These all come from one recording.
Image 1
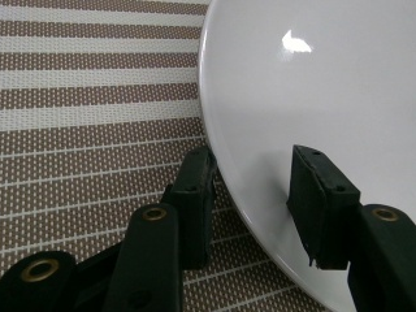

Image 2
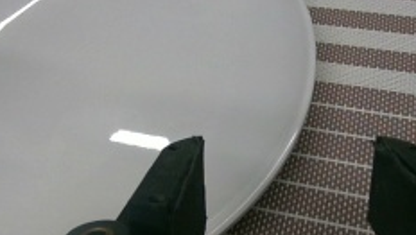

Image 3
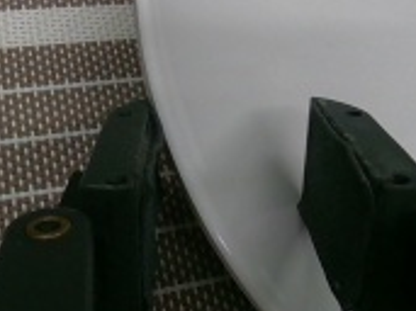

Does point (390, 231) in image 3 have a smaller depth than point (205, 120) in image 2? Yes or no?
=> Yes
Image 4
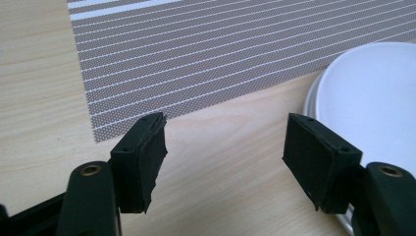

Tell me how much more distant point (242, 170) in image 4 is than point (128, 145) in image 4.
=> 3.3 inches
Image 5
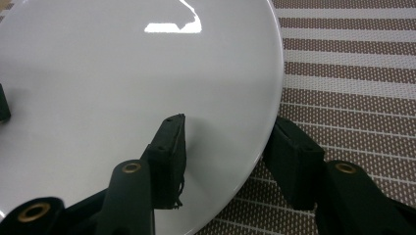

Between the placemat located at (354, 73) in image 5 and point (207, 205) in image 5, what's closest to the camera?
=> Point (207, 205) in image 5
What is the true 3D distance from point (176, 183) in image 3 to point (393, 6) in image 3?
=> 3.1 inches
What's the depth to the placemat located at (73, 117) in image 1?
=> 5.3 inches
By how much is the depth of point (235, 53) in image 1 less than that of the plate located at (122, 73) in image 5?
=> 0.9 inches
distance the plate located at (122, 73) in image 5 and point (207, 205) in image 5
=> 3.9 inches
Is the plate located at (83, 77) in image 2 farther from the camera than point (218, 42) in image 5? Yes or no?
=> Yes
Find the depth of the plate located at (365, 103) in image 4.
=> 7.4 inches
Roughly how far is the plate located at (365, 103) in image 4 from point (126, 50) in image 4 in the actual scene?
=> 9.0 inches
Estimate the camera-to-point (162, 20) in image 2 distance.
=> 8.1 inches
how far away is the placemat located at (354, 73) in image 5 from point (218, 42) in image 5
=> 3.7 inches
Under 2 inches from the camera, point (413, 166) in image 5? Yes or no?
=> No
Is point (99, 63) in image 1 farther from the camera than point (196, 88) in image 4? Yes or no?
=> No
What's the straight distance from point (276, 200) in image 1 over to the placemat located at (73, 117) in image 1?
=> 3.9 inches
